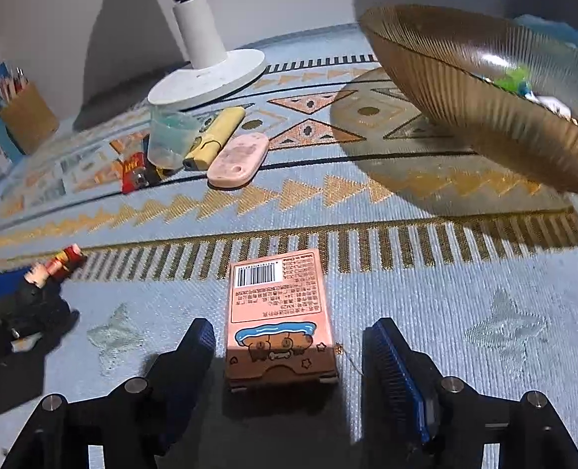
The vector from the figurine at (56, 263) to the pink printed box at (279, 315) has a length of 172 mm.
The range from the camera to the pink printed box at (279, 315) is 113 mm.
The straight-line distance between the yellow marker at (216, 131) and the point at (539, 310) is 251 mm.
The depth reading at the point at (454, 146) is 188 mm.
